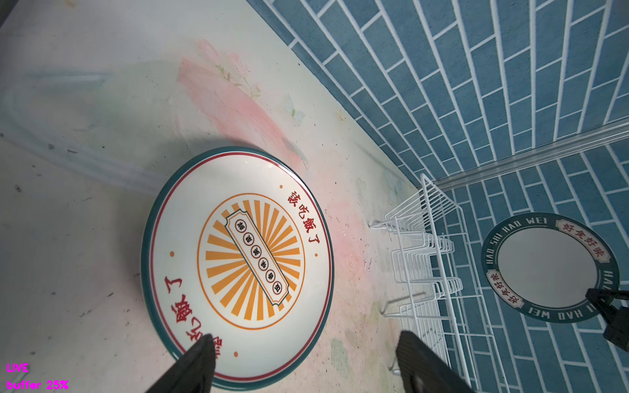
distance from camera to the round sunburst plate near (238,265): 0.209 metres
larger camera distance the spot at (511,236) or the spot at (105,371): the spot at (511,236)
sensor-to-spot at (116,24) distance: 0.182 metres
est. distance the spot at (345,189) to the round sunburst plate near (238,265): 0.245 metres
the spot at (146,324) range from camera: 0.152 metres
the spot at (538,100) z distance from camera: 0.472 metres
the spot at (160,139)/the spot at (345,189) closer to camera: the spot at (160,139)
